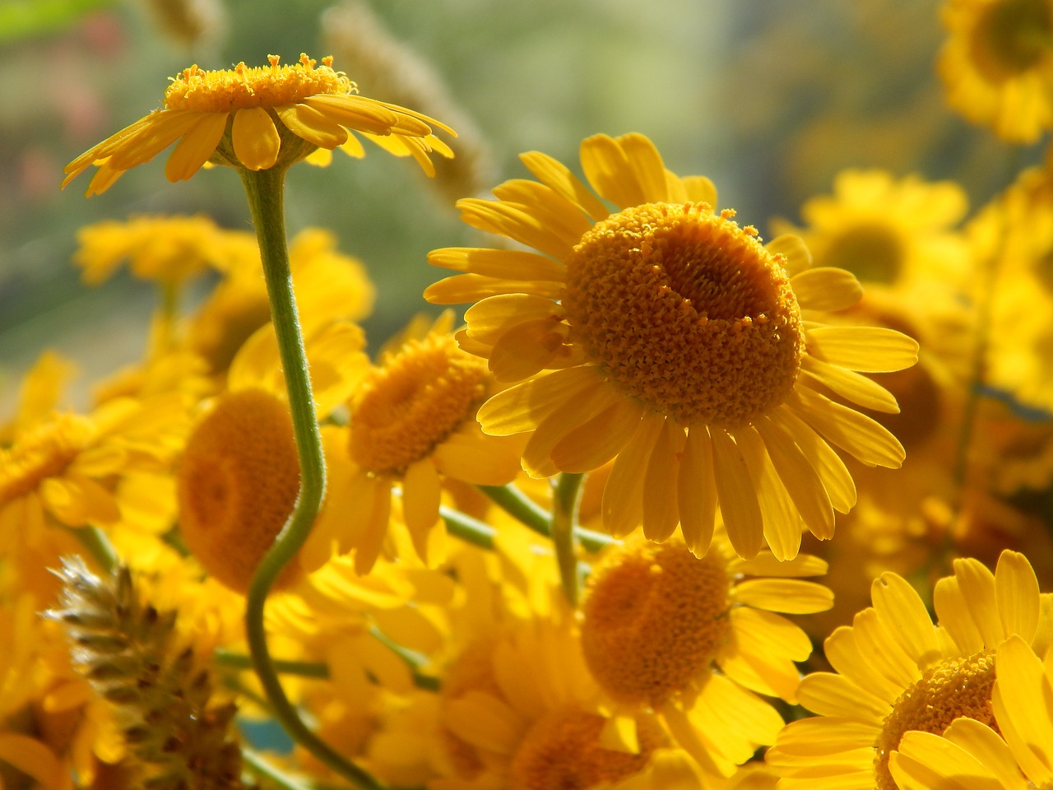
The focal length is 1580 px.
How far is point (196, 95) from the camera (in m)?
0.093
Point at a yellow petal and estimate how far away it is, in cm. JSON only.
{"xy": [498, 263], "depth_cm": 9.5}
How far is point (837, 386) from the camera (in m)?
0.098
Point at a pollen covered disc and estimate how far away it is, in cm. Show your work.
Location: (685, 313)
Edges: (585, 235), (790, 388)
Apparent span = √((790 - 585)² + (388 - 235)²) = 256 px
Physical span ≈ 1.5 cm
Distance from the camera = focal length × physical span / apparent span = 1580 × 1.5 / 256 = 9.3 cm
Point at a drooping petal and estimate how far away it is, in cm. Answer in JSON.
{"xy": [862, 348], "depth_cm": 9.9}
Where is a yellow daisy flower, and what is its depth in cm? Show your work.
Location: (670, 350)
Edges: (463, 202), (851, 485)
Apparent span = √((851 - 463)² + (485 - 202)²) = 480 px
Physical span ≈ 2.9 cm
Distance from the camera = focal length × physical span / apparent span = 1580 × 2.9 / 480 = 9.5 cm
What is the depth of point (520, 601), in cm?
11.6
